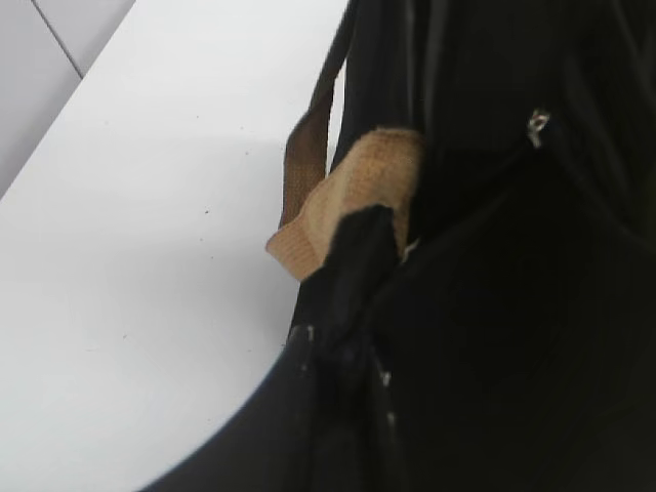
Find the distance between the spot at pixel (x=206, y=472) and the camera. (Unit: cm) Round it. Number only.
6
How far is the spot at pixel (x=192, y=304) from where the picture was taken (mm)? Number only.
353
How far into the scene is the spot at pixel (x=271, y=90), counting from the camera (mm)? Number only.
465
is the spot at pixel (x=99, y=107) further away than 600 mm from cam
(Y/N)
N
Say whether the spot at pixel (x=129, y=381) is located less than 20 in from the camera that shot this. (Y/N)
Y
